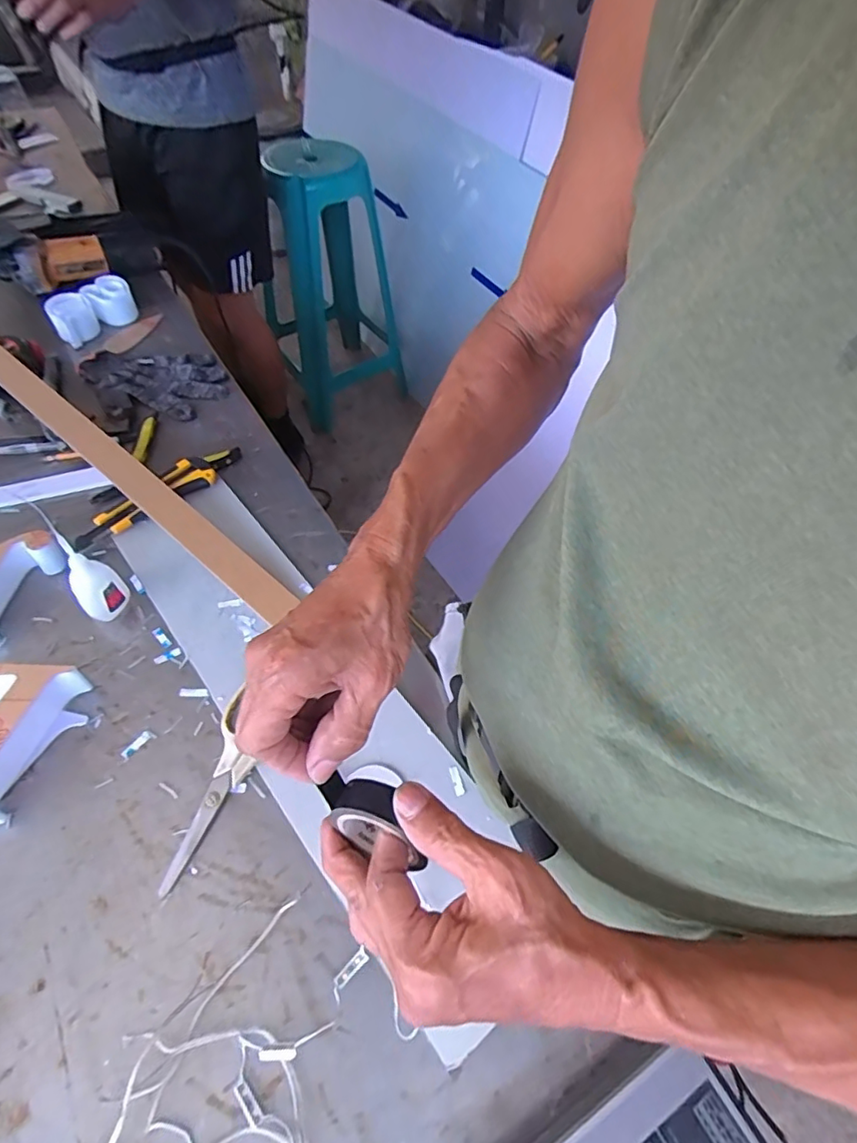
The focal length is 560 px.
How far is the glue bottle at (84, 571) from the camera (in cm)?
52.1
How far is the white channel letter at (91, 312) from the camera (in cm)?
84.7
